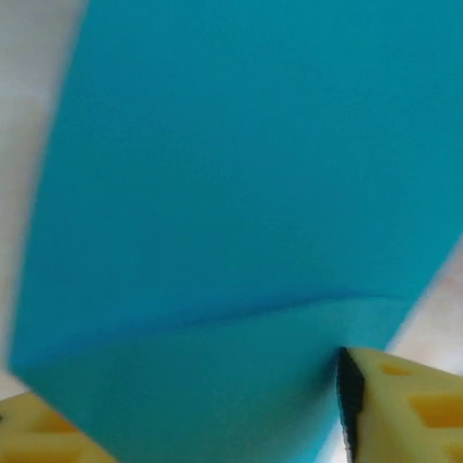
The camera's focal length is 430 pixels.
Q1. How far am I from the paper at x=291, y=116, measured at the fingertips? No need to be exact.
A1. about 2 inches

